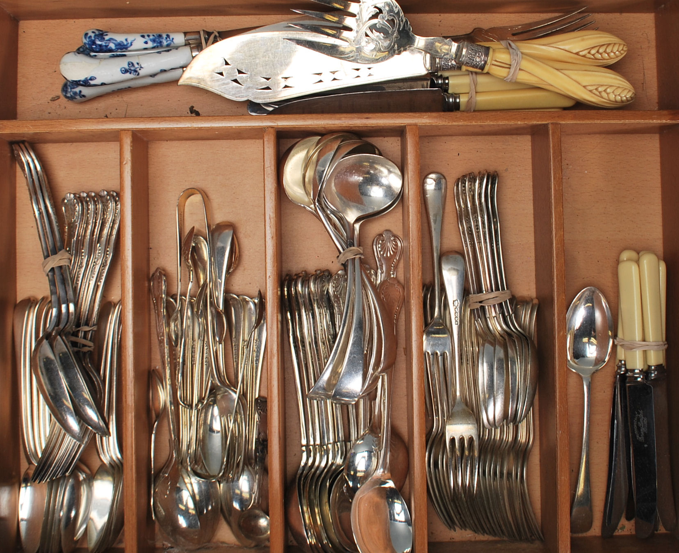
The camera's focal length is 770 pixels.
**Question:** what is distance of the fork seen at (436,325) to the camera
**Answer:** Somewhere near 56.3 centimeters.

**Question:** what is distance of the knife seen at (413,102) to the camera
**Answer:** Somewhere near 54.9 centimeters.

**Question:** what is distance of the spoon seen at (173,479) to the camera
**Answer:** Somewhere near 56.0 centimeters.

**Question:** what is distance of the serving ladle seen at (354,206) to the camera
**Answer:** Somewhere near 55.8 centimeters.

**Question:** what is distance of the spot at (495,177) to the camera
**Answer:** Somewhere near 57.2 centimeters.

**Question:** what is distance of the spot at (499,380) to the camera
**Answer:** Somewhere near 55.3 centimeters.

